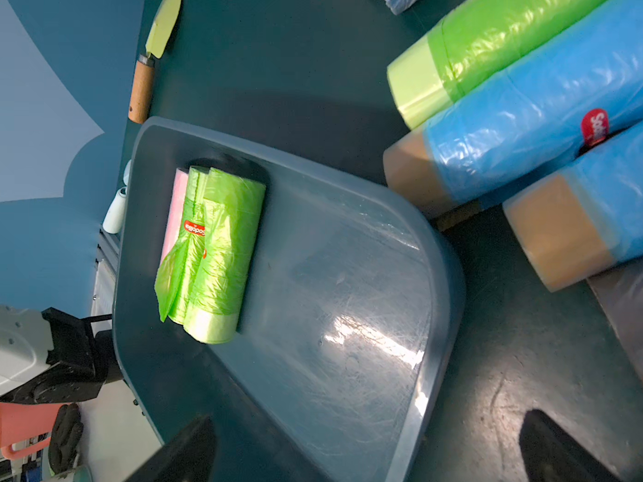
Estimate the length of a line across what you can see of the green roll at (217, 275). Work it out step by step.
Real size ≈ 14.5 cm
Edges: (204, 342), (237, 176)
Size in pixels = √((237 - 204)² + (342 - 176)²) = 169 px
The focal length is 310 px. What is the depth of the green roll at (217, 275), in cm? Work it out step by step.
Depth = focal length · real size / size in pixels = 310 · 14.5 / 169 = 26.6 cm
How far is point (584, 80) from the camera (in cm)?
12.2
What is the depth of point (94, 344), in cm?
38.4
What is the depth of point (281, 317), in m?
0.284
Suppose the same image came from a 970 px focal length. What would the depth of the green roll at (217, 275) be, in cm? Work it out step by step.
Depth = focal length · real size / size in pixels = 970 · 14.5 / 169 = 83.2 cm
